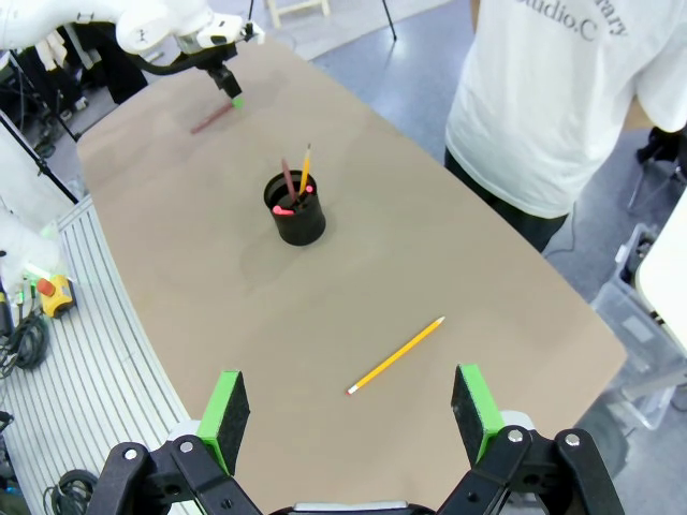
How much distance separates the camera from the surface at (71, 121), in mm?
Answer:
Roughly 2317mm from the viewpoint.
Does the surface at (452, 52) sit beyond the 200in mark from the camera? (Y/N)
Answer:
N
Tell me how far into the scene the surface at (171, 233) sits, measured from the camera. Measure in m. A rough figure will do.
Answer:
The surface at (171, 233) sits about 0.68m away.
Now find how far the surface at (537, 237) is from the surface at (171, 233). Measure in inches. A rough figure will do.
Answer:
31in or so.
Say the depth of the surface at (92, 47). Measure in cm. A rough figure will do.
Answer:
The camera is 138cm from the surface at (92, 47).
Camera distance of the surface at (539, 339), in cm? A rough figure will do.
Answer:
Close to 53cm.
